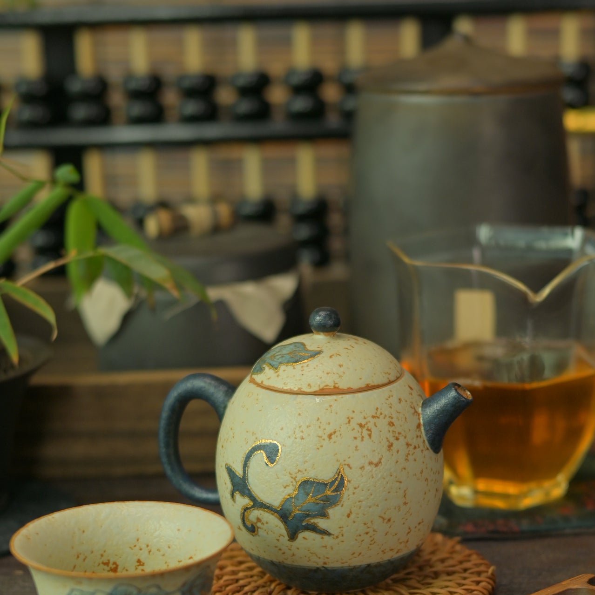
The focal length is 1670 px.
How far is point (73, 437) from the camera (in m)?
0.789
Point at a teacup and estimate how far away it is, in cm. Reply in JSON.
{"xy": [125, 591], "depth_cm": 55.4}
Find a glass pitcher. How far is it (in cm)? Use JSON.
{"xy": [510, 351], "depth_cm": 73.6}
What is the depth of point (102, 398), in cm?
77.9
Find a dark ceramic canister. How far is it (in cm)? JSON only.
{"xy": [450, 159], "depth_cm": 79.6}
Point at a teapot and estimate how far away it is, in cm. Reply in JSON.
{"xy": [323, 456], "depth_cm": 59.6}
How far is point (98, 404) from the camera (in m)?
0.780
